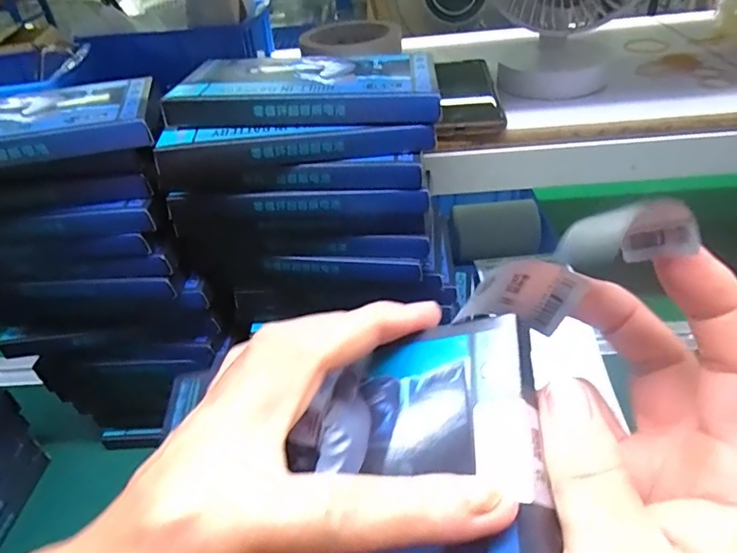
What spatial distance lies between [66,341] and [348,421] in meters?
0.303

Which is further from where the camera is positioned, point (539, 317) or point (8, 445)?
point (8, 445)

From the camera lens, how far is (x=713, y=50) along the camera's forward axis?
1.678ft

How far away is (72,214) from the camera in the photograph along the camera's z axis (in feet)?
1.080

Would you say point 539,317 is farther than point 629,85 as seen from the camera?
No

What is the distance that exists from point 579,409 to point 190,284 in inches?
11.34

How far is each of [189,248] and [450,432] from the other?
0.257m

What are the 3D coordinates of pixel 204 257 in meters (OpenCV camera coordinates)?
(-0.115, -0.013, 0.365)

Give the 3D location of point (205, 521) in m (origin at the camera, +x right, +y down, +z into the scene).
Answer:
(-0.042, 0.063, 0.134)

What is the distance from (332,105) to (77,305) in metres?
0.237

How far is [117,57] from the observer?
494mm

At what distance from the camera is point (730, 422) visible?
144 millimetres

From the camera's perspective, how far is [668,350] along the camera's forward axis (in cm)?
17.5

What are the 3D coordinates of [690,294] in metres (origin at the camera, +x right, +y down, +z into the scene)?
(0.094, 0.005, 0.152)

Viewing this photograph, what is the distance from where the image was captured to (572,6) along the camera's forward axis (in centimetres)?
42.8

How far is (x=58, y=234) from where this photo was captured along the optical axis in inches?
13.39

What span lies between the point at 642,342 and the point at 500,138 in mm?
279

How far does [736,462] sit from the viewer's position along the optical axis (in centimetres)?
14.0

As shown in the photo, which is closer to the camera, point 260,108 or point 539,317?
point 539,317

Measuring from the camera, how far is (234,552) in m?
0.134

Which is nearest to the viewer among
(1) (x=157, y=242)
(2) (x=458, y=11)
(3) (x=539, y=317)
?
(3) (x=539, y=317)

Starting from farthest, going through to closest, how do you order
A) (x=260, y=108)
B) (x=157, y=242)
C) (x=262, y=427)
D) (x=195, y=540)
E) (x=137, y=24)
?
(x=137, y=24) → (x=157, y=242) → (x=260, y=108) → (x=262, y=427) → (x=195, y=540)

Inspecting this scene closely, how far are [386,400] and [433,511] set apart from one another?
0.163ft
